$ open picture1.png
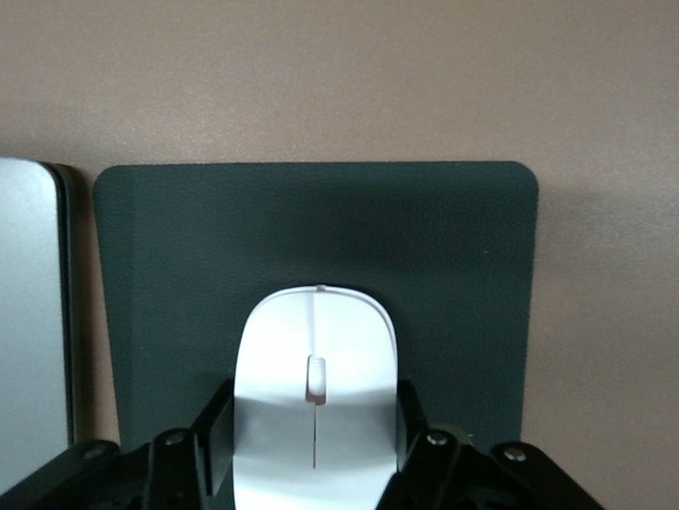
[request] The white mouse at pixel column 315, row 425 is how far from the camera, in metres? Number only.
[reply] 0.140
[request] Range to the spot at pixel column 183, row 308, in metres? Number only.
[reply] 0.159
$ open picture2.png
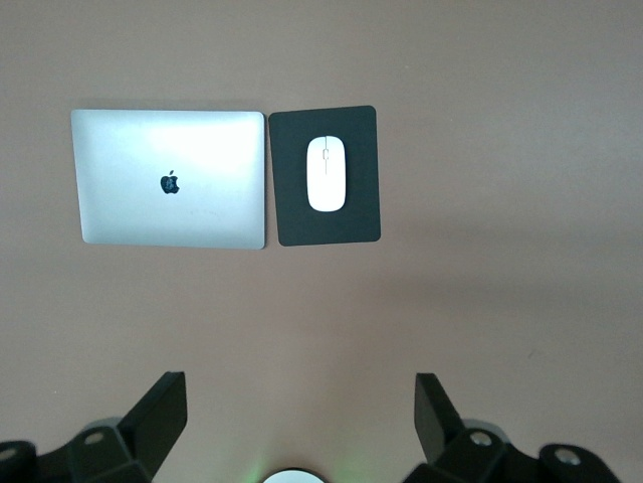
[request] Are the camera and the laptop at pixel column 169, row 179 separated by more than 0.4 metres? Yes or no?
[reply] Yes.
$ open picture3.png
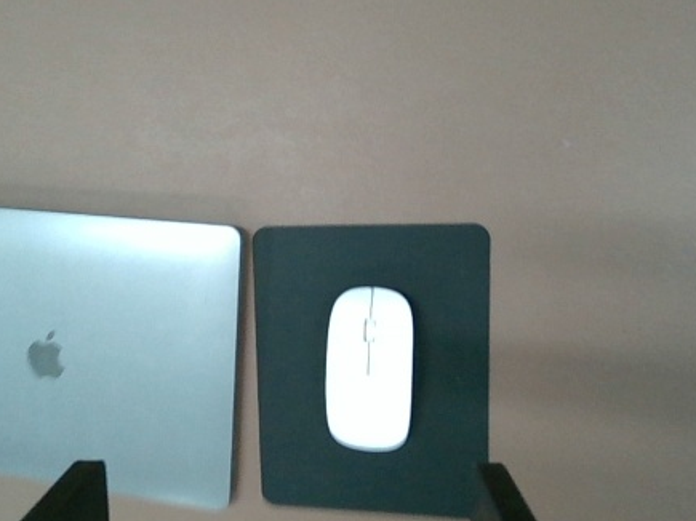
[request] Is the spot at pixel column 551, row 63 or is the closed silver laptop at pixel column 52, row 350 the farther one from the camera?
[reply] closed silver laptop at pixel column 52, row 350
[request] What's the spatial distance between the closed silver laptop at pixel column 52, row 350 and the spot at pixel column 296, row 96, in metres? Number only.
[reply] 0.266
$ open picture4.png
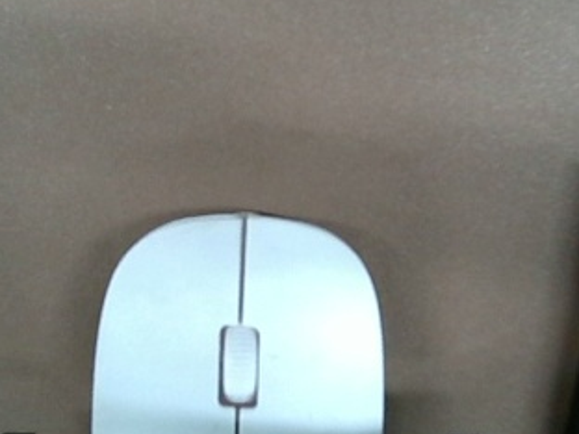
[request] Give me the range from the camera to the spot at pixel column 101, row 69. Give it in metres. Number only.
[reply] 0.144
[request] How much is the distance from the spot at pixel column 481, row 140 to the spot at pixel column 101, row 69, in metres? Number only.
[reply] 0.079
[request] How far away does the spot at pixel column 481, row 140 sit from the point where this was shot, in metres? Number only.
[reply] 0.148
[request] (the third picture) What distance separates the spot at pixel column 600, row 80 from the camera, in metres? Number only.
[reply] 0.396
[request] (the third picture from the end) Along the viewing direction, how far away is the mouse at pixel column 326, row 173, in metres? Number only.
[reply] 0.592
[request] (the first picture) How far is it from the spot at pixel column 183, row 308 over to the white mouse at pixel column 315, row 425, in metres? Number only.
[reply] 0.067
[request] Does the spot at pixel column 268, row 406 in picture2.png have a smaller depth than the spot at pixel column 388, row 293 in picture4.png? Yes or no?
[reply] No.
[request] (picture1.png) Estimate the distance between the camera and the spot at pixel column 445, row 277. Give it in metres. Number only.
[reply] 0.155
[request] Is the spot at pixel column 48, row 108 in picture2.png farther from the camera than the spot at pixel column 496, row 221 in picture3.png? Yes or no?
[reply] Yes.
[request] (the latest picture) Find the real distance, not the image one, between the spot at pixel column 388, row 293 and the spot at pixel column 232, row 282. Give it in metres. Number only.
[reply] 0.037
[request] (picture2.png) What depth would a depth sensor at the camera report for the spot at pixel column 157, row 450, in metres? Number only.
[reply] 0.127
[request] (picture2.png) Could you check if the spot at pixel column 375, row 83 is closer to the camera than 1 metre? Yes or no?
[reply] Yes.
